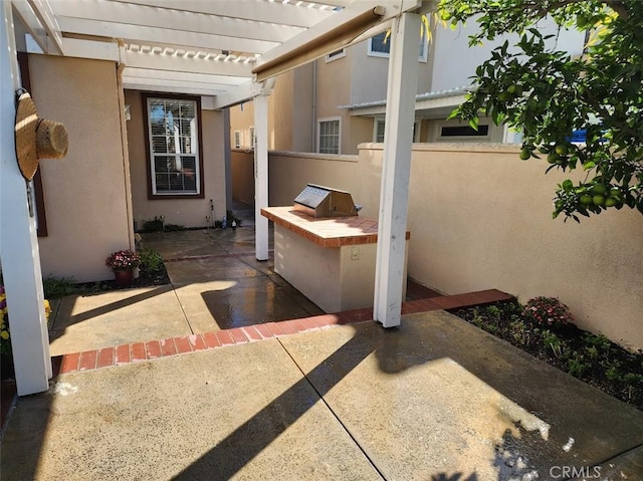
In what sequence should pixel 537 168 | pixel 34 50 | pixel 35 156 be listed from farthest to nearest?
pixel 34 50
pixel 537 168
pixel 35 156

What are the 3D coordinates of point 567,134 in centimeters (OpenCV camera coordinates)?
(159, -69, 272)

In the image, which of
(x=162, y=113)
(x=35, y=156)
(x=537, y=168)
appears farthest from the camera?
(x=162, y=113)

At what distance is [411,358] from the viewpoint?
3.33 m

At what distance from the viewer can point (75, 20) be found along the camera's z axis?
4.92 m

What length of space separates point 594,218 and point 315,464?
318 cm

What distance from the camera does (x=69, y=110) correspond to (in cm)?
548

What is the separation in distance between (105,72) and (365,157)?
399 centimetres

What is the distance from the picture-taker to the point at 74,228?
5797 mm

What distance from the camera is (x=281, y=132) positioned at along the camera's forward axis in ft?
46.0

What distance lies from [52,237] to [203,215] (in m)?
4.81

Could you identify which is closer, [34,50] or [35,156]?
[35,156]

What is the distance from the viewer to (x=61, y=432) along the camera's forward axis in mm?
2383

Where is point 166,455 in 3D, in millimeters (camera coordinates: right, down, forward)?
(-823, 1140, 2236)

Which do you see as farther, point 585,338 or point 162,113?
point 162,113

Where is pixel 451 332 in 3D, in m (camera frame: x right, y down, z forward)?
(1.17, 0.83, 3.81)

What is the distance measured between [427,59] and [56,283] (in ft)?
34.7

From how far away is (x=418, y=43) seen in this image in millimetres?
3354

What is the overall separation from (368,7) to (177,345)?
10.6 ft

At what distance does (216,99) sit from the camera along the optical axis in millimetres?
9672

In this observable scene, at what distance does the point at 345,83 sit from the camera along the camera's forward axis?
1160cm

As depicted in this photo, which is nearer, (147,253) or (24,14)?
(24,14)

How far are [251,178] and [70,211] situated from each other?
28.8 ft
